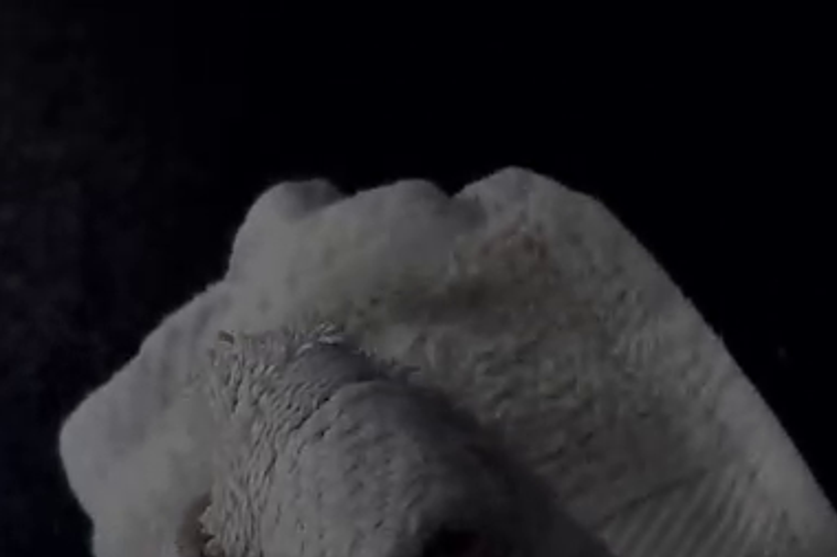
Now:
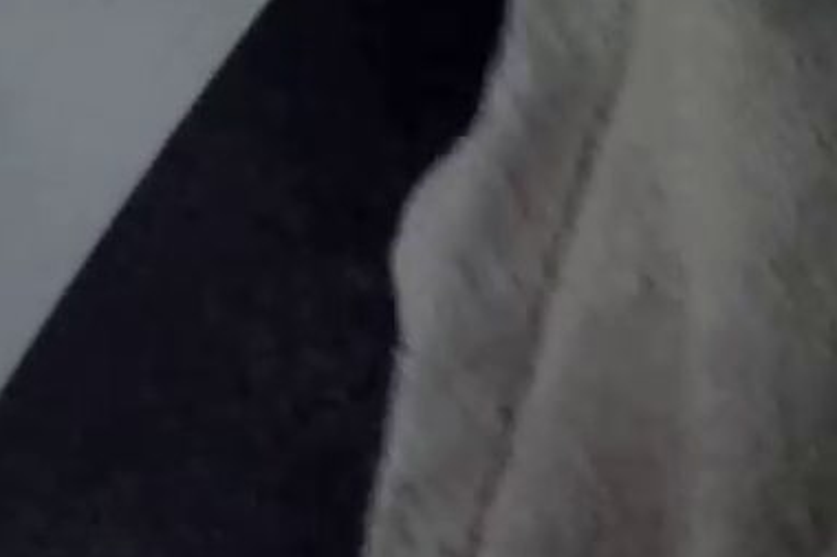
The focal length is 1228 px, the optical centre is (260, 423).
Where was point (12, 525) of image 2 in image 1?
out of view
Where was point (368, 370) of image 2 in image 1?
out of view
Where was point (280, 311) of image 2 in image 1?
out of view
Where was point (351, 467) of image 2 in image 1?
out of view
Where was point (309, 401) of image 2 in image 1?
out of view
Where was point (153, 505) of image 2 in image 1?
out of view
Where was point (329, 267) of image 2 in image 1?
out of view
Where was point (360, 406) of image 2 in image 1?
out of view
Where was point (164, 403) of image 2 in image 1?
out of view
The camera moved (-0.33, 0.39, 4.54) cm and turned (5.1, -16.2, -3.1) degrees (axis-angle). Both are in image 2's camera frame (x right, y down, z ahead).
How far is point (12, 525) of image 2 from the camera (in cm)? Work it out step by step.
In image 1: out of view, so can't triangulate
Depth by eye ≈ 35.3 cm
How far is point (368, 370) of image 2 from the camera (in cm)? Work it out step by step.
In image 1: out of view, so can't triangulate
Depth by eye ≈ 25.2 cm
